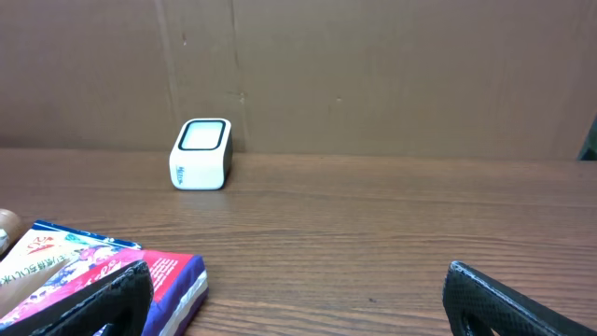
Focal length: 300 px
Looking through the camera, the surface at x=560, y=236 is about 15.2 inches away.
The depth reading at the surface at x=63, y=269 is 10.8 inches.
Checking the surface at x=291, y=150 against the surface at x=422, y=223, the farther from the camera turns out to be the surface at x=291, y=150.
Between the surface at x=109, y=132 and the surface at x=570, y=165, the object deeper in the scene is the surface at x=109, y=132.
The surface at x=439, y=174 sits 21.6 inches from the camera.
